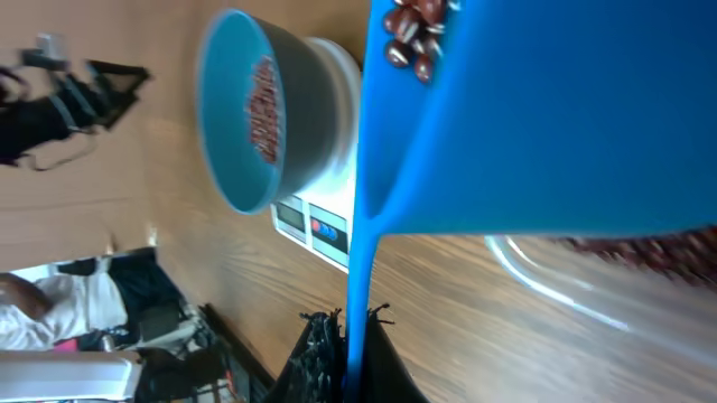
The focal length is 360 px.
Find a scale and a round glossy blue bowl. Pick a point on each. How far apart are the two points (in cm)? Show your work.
Scale: pixel (312, 216), depth ~ 39.2 cm
Round glossy blue bowl: pixel (254, 183), depth ~ 36.9 cm
Difference in the image plane ~ 6.5 cm
Depth difference = 39.2 - 36.9 = 2.3 cm
Total distance = sqrt(difference in the image plane**2 + depth difference**2) = sqrt(6.5**2 + 2.3**2) = 6.9 cm
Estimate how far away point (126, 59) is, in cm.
92.7
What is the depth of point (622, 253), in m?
0.198
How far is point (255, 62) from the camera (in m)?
0.356
